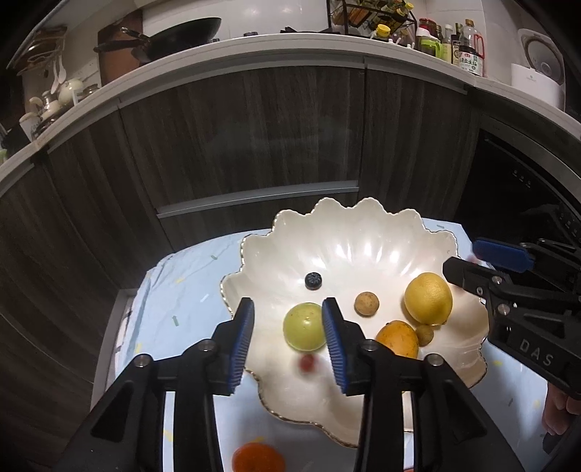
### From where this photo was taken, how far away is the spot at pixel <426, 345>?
approx. 19.3 centimetres

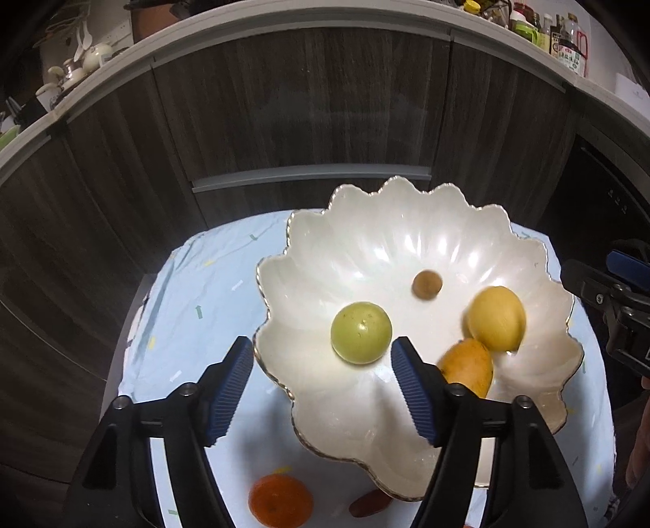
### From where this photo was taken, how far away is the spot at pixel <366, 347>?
approx. 17.1 centimetres

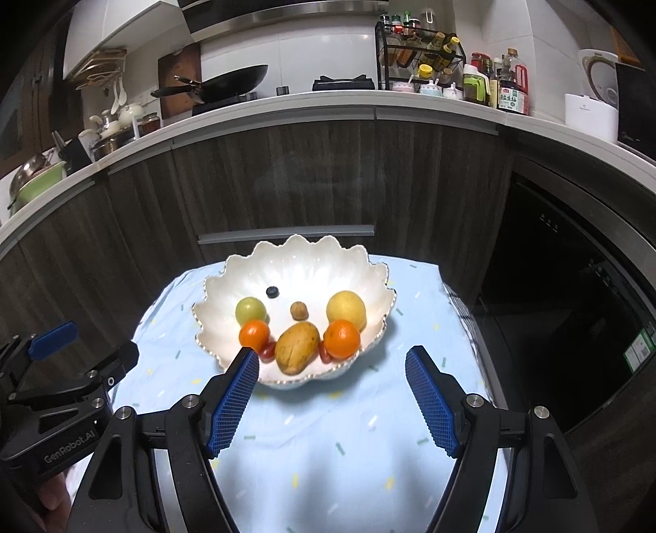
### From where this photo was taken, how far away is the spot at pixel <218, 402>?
approx. 7.4 centimetres

